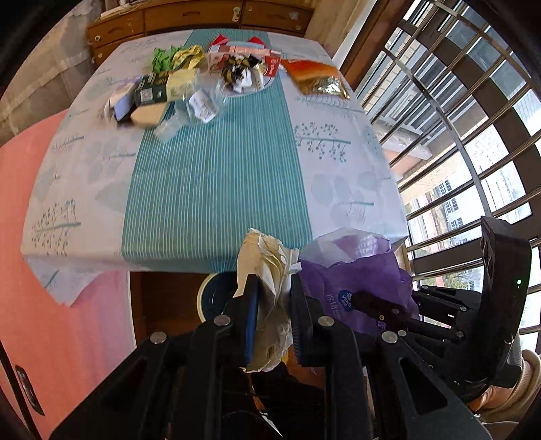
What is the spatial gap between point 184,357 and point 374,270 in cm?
17.1

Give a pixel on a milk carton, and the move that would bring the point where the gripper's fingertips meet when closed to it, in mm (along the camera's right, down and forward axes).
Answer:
[272,63], offset (5, -347, 172)

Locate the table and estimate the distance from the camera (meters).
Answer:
[216, 162], 0.254 meters

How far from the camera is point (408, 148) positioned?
2.036 ft

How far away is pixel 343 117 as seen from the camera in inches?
13.39

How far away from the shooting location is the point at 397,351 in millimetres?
55

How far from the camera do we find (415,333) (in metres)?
0.108

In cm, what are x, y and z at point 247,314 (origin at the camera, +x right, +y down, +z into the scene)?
(-0.9, 3.6, 8.3)

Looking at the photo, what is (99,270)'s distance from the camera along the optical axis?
23.2cm

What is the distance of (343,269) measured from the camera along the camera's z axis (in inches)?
7.46

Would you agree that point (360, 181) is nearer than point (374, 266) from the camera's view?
No

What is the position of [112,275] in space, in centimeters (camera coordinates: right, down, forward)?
(-37.6, 11.2, 38.6)

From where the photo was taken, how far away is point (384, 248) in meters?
0.188

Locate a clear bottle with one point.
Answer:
(189,112)

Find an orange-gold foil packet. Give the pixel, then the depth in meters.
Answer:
(318, 76), 0.339 meters

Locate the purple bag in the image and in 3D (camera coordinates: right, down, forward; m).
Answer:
(358, 274), at (0.084, 0.043, 0.181)

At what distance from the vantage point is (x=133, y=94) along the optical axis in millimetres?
222

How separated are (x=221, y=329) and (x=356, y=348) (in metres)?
0.050

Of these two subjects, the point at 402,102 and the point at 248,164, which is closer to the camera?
the point at 248,164

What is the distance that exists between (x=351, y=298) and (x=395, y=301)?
0.042 meters

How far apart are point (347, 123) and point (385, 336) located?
37.7 cm

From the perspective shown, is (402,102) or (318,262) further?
(402,102)
